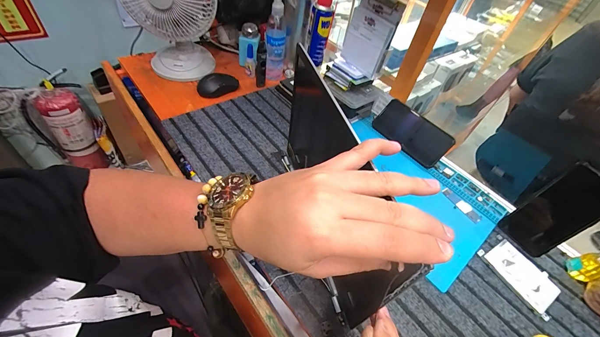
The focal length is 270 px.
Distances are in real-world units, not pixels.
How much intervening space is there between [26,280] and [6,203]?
0.07m

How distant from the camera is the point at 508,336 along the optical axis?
0.37 meters

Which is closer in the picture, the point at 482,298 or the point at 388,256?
the point at 388,256

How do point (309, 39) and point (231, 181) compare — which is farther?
point (309, 39)

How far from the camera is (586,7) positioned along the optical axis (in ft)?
4.76

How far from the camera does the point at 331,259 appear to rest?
0.662 feet

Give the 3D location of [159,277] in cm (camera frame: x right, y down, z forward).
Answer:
(-27.6, 21.4, 53.0)

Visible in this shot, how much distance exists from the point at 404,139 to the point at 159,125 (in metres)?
0.62

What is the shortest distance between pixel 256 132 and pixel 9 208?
1.280 feet

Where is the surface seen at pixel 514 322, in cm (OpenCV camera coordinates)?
(30.6, 22.0, 38.5)

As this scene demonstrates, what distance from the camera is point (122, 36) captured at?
4.248ft

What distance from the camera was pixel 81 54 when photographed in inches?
53.51

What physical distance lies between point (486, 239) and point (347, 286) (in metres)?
0.28

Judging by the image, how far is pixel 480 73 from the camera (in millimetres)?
1069

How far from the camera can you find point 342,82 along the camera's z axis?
62.6cm

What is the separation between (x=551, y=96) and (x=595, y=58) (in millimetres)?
127

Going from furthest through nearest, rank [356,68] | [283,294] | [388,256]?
[356,68] > [283,294] > [388,256]

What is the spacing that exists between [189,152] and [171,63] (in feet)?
1.03

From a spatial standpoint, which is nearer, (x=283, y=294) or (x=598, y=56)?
(x=283, y=294)

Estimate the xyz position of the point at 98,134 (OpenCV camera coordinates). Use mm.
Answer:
(-949, -162, 1273)

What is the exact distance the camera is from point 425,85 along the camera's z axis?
0.86 meters

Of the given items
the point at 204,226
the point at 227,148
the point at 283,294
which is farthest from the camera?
the point at 227,148

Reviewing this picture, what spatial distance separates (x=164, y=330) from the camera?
35.5 cm
